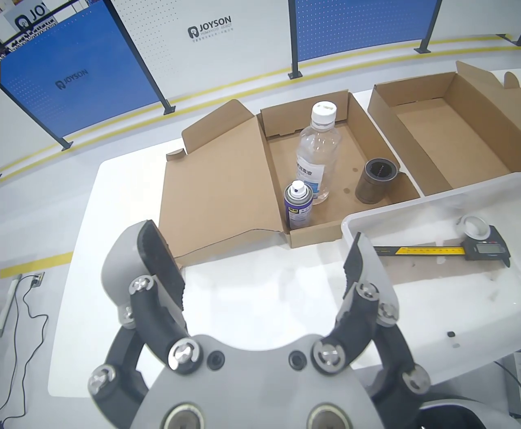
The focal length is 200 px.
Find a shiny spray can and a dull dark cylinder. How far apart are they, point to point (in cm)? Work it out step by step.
Shiny spray can: at (298, 205), depth ≈ 28.9 cm
Dull dark cylinder: at (375, 181), depth ≈ 31.2 cm
Offset in the image plane ≈ 13.7 cm
Depth offset = 31.2 − 28.9 = 2.3 cm
Straight-line distance = √(offset in the image plane² + depth offset²) = √(13.7² + 2.3²) = 13.9 cm
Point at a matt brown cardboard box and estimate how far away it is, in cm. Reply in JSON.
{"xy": [228, 196], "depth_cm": 38.2}
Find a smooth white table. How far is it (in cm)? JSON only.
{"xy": [245, 293], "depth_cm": 33.6}
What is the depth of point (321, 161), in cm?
28.1
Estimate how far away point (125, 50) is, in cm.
174.2
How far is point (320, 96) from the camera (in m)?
0.430
